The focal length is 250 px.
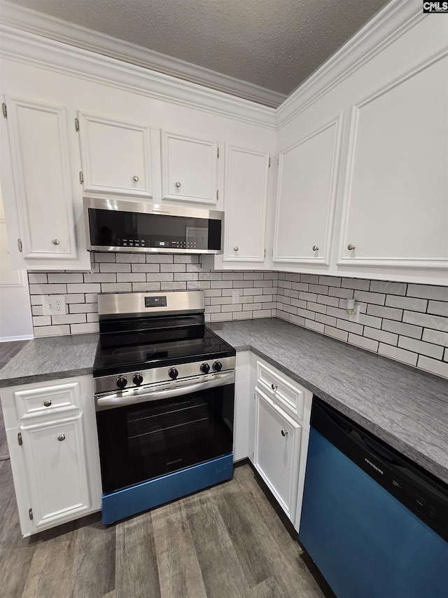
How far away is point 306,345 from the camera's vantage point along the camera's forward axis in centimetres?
158

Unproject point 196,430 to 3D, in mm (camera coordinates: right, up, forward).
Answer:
(-167, -795, 1490)

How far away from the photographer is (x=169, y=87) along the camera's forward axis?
1.46 metres

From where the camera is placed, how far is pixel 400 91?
99 cm

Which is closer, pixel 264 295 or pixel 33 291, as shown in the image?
pixel 33 291

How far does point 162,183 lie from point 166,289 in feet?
2.44

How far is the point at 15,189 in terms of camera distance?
1.28 m

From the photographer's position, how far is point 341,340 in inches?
65.3

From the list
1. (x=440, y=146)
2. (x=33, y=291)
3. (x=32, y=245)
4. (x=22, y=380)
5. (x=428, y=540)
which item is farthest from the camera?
(x=33, y=291)

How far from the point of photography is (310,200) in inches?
59.2

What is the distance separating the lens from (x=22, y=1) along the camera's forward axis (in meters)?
1.21

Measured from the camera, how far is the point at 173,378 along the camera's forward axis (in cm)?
135

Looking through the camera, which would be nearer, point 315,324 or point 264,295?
point 315,324

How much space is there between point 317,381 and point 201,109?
1.73 metres

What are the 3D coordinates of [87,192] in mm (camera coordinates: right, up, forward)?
(-772, 603, 1399)

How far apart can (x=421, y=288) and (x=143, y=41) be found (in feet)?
6.67

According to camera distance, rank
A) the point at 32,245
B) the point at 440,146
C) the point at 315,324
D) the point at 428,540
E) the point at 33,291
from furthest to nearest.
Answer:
1. the point at 315,324
2. the point at 33,291
3. the point at 32,245
4. the point at 440,146
5. the point at 428,540

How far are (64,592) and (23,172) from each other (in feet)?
6.60

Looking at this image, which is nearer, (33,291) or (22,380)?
(22,380)

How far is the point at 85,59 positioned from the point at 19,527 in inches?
101

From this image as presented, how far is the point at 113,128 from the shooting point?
1.39 m

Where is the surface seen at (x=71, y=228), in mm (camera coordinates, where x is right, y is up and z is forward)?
(-866, 400, 1396)

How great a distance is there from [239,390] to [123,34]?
220cm
